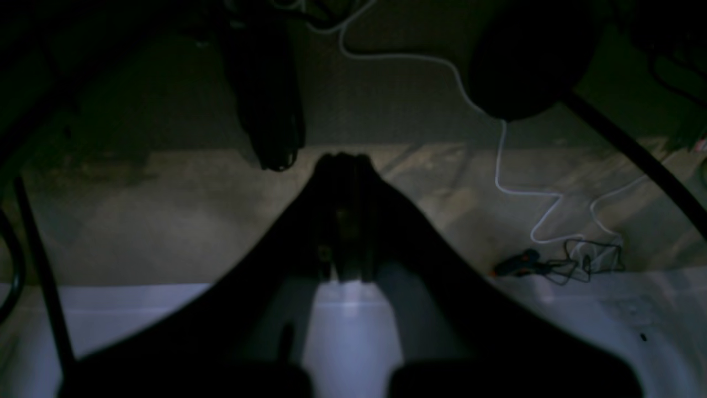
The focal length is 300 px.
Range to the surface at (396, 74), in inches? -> 12 in
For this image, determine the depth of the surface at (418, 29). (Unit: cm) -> 27 cm
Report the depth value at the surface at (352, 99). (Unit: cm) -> 31 cm
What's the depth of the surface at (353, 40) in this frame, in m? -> 0.27 m
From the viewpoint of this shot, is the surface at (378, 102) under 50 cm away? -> Yes
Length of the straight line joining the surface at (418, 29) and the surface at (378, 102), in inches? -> 3 in
